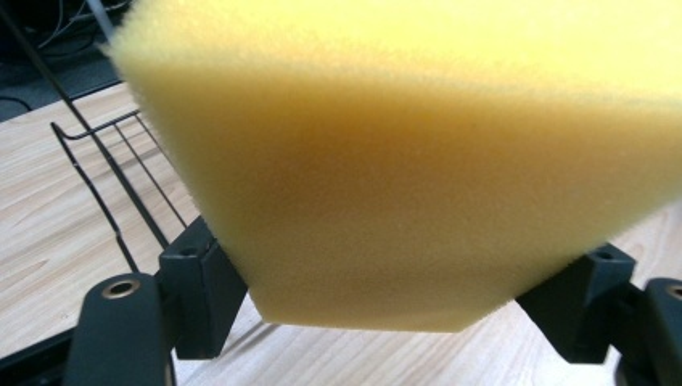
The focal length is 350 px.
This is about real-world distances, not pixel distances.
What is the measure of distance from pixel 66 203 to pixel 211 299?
0.29 meters

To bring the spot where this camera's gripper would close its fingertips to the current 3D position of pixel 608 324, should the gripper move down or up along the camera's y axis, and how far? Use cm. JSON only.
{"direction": "down", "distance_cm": 1.8}

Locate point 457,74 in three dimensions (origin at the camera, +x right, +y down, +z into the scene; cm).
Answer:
(1.0, -1.0, 2.9)

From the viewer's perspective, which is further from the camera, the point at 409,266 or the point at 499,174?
the point at 409,266

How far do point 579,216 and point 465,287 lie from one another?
30 millimetres

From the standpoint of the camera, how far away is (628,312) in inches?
2.53

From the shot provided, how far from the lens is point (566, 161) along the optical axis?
0.04 m

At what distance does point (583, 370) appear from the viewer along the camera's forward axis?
0.724 feet

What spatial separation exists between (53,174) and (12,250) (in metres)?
0.07

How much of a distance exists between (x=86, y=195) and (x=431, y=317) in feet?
1.00

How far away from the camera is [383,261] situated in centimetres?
6.1

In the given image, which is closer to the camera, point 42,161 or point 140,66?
point 140,66

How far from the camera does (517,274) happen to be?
66 mm

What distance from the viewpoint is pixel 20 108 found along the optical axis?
133.7 centimetres

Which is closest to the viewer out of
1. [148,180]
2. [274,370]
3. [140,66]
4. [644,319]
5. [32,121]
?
[140,66]

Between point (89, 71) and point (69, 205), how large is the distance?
5.198ft

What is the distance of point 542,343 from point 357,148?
25.6cm

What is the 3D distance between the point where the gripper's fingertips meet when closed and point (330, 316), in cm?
3.5

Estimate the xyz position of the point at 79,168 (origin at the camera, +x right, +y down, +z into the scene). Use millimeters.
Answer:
(-190, -18, 251)

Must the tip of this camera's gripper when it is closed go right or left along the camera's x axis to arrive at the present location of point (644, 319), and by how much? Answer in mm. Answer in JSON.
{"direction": "right", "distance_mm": 43}

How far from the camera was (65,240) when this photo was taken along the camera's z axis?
261mm

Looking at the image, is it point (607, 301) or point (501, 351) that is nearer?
point (607, 301)

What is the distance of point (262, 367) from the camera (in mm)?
215

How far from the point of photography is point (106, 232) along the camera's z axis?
26.6cm

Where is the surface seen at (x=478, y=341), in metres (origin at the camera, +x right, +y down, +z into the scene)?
(0.090, 0.098, 0.229)

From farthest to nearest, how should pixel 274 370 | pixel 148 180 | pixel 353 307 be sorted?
pixel 148 180
pixel 274 370
pixel 353 307

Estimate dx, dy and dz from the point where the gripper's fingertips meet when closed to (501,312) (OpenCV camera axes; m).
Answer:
(0.101, 0.075, 0.127)
